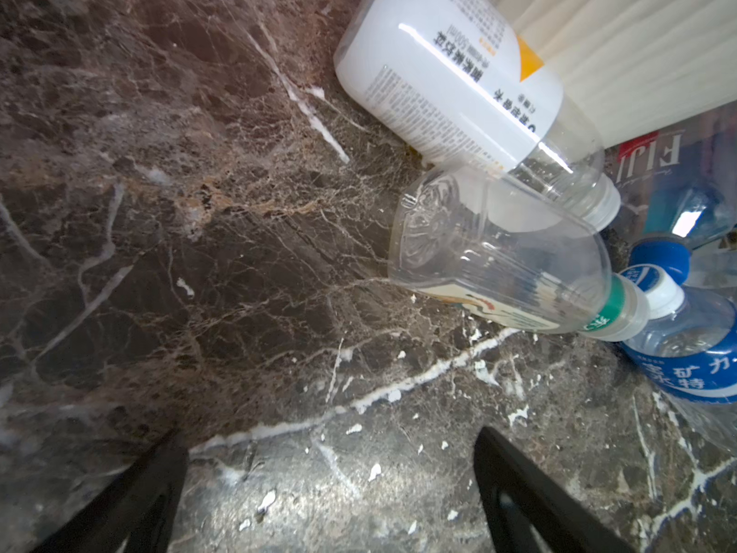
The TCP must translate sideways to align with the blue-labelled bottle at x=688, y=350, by 24 cm right.
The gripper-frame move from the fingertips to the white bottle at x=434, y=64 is 5 cm right, 10 cm up and 10 cm forward.
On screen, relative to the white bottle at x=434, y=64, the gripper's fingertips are lower.
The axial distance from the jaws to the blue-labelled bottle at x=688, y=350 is 10 cm.
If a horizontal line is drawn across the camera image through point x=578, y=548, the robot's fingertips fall above it.
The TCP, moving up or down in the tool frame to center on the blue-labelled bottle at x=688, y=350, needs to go 5 cm down.
